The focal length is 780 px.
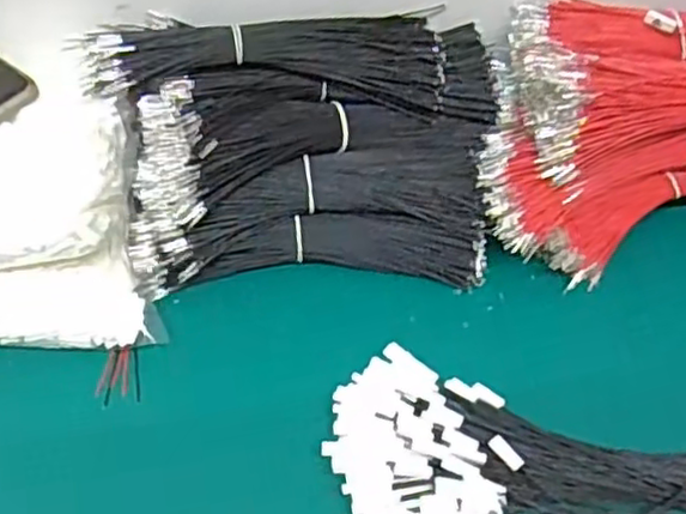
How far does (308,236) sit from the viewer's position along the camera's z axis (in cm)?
51.3

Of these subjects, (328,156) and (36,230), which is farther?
(328,156)

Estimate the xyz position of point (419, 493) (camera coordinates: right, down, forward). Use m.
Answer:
(0.040, 0.123, 0.409)

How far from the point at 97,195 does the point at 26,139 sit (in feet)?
0.199

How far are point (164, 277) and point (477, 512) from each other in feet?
0.793

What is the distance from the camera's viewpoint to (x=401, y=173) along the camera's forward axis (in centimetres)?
51.3

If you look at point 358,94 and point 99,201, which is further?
point 358,94

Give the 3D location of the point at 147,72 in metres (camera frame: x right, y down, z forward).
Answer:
(-0.124, -0.117, 0.492)

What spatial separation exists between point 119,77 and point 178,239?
4.24 inches

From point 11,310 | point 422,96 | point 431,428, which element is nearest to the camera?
point 431,428

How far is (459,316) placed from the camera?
49.8cm

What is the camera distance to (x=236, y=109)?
0.506 m

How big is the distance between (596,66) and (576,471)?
239mm

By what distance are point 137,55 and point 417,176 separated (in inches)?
7.64

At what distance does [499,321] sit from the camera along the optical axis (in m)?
0.506

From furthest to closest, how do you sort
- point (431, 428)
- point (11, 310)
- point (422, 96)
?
point (422, 96) > point (11, 310) > point (431, 428)

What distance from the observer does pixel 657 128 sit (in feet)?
1.608

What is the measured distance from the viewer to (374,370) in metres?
0.459

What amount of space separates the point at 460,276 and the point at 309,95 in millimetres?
156

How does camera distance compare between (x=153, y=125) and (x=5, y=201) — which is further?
(x=153, y=125)

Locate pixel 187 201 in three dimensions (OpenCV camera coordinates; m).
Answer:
(-0.098, -0.035, 0.488)

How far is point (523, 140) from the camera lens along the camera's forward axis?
513mm

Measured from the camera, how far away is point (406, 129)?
52.5cm
